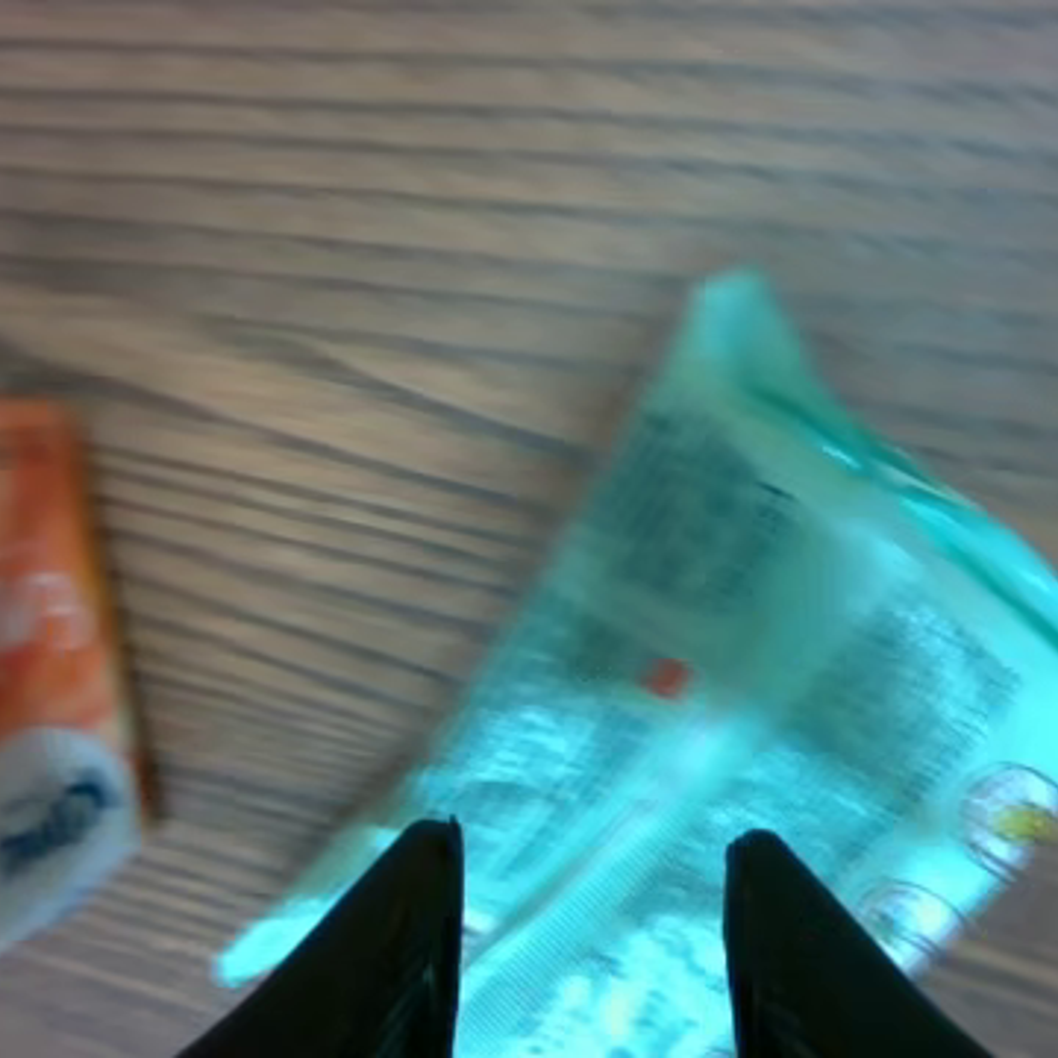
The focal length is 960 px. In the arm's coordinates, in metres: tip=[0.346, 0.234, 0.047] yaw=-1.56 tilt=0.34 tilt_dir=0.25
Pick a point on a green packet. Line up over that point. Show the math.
Green packet: pixel (797, 659)
Going straight down, the gripper lands at: (625, 752)
Error right in the image ~ 0.023 m
Error up in the image ~ 0.015 m
Image right, in the arm's axes = (cos(yaw), sin(yaw)) = (cos(-1.56), sin(-1.56)) = (0.011, -1.000)
Image up, in the arm's axes = (-sin(yaw), cos(yaw)) = (1.000, 0.011)
Move = error right * image right + error up * image up = 0.023 * (0.011, -1.000) + 0.015 * (1.000, 0.011) = (0.015, -0.023) m
New position = tip + move = (0.346, 0.234) + (0.015, -0.023) = (0.361, 0.211) m
Distance to move = sqrt(0.015**2 + (-0.023)**2) = 0.027 m
Lined up already (within 0.02 m)? 0.027 >= 0.02, so no
